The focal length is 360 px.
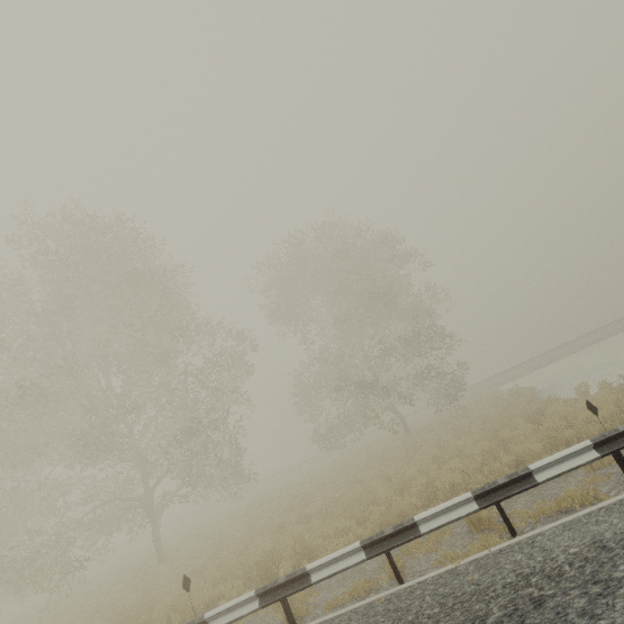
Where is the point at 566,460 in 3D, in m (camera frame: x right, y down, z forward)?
(4.01, 2.36, 5.67)

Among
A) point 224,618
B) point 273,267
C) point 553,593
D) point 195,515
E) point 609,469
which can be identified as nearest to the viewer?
point 553,593

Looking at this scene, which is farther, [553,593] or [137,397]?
[137,397]

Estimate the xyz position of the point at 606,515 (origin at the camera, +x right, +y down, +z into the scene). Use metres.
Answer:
(4.08, 2.83, 4.95)

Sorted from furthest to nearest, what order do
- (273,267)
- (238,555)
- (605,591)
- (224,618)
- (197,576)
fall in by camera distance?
1. (273,267)
2. (238,555)
3. (197,576)
4. (224,618)
5. (605,591)

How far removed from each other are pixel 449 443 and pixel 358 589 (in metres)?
9.66

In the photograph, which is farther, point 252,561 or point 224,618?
point 252,561

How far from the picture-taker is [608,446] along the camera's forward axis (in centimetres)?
558

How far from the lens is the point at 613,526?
459 cm

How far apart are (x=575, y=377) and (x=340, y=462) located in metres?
15.7

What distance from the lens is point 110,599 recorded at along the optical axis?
46.4ft

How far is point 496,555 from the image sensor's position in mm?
5181

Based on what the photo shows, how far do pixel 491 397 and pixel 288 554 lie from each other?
17518mm

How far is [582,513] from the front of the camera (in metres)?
5.32

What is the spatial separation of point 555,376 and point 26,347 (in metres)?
30.7

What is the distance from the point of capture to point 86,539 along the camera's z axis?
19111mm

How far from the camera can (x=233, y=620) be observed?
5929 millimetres

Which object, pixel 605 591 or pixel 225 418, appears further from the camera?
pixel 225 418

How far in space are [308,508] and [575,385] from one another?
1458 centimetres

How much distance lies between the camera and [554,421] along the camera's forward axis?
10950mm

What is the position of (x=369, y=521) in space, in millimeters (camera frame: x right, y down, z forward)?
(1444, 5319, 8985)

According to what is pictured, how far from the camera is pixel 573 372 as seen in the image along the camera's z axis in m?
22.5
